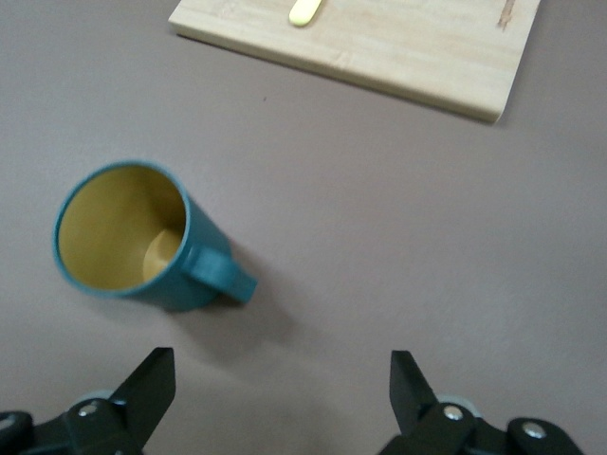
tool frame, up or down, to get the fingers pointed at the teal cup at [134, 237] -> Up.
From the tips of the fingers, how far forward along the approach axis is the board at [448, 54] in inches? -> 6.9 in.
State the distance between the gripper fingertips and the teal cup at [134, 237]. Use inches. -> 6.7 in.
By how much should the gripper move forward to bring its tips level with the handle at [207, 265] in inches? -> 1.9 in.
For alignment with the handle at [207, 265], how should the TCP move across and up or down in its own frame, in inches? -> 1.8 in left, then 1.5 in up.
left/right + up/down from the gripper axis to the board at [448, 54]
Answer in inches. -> 5.3 in right, then 8.0 in up.
